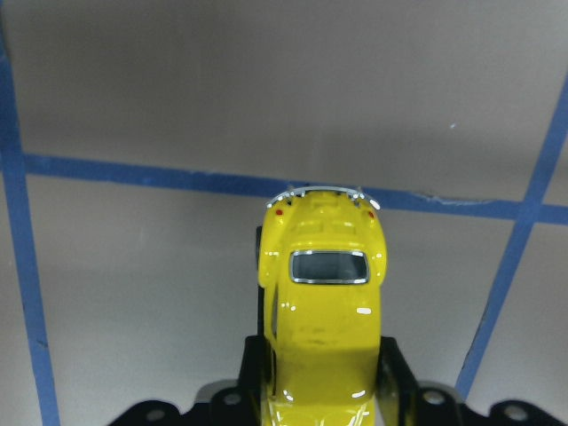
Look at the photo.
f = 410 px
(1) Which is the far one, point (x=50, y=266) or point (x=173, y=59)?
Solution: point (x=50, y=266)
(2) How much distance separates the camera from point (x=521, y=288)? Round it. Write numbers in words.
Solution: twenty-two centimetres
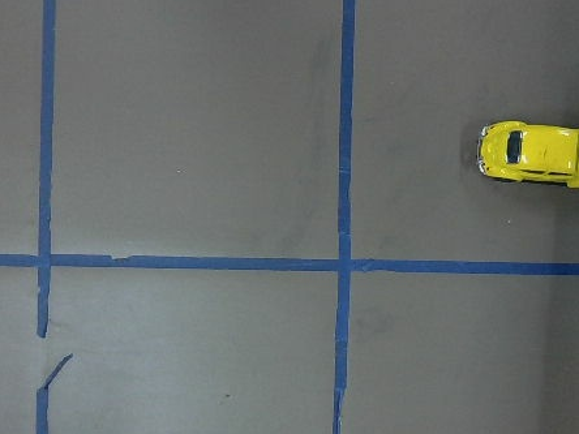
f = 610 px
(3) How much distance separates the camera from point (x=192, y=150)? Round it. Write numbers in words.
Solution: fifty-one centimetres
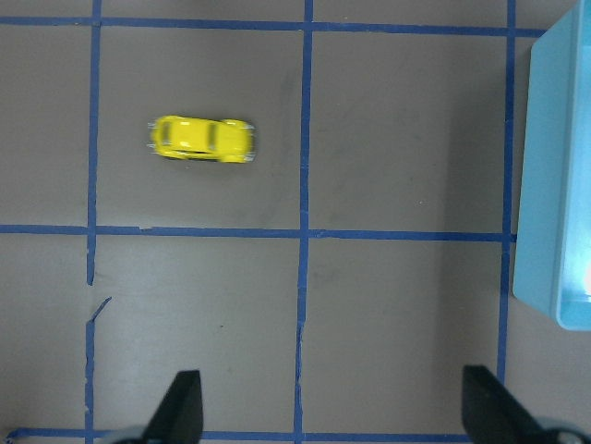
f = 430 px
(4) How much distance separates the camera from point (x=311, y=186)? Round it. Write numbers in words.
Solution: fifty centimetres
